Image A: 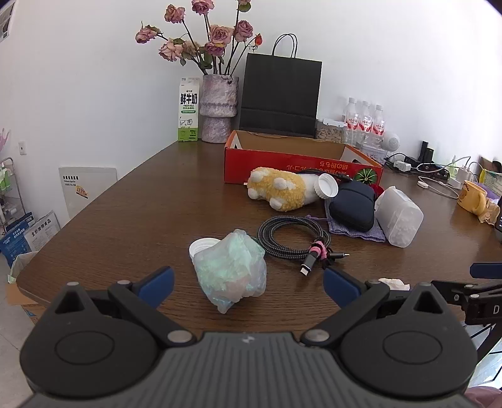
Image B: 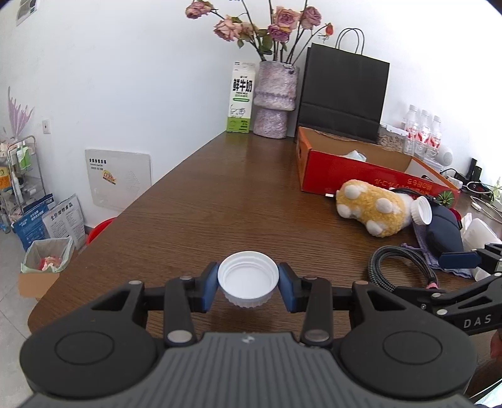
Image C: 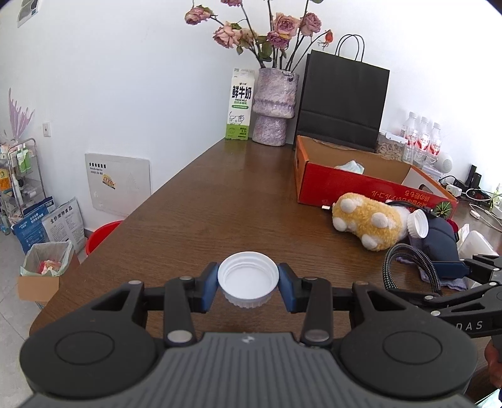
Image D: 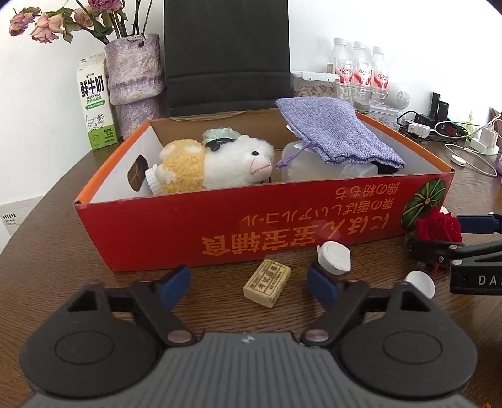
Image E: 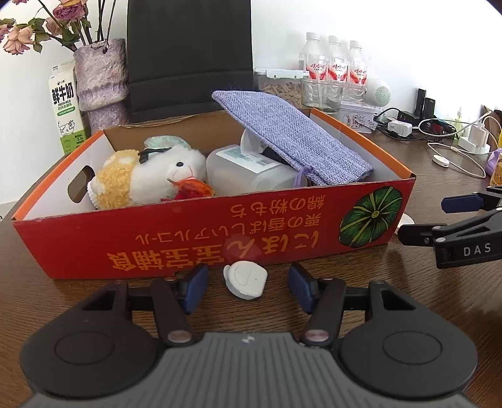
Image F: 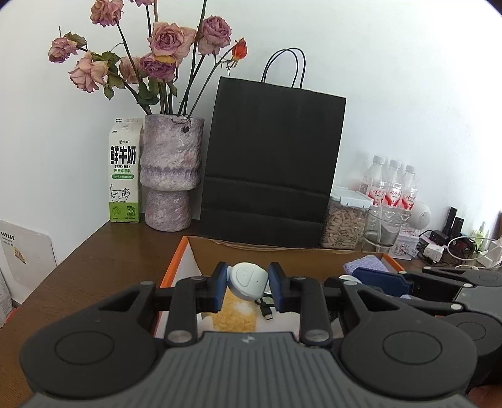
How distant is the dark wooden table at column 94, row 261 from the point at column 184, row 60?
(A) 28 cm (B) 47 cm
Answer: (B)
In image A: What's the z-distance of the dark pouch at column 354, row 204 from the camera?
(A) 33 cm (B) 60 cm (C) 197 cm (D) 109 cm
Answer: (A)
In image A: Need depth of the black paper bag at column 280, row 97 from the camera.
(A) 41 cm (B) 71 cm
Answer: (B)
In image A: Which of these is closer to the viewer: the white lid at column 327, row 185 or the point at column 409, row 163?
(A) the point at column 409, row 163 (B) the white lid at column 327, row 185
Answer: (B)
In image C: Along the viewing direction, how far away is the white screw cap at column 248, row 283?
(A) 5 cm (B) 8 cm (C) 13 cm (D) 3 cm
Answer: (C)
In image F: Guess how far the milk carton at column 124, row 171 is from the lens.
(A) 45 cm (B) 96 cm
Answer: (A)
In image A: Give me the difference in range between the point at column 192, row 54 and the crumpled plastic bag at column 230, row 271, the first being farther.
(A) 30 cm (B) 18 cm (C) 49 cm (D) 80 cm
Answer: (C)
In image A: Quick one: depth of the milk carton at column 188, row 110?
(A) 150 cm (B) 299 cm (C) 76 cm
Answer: (C)
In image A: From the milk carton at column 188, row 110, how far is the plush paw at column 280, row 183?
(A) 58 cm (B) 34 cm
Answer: (A)
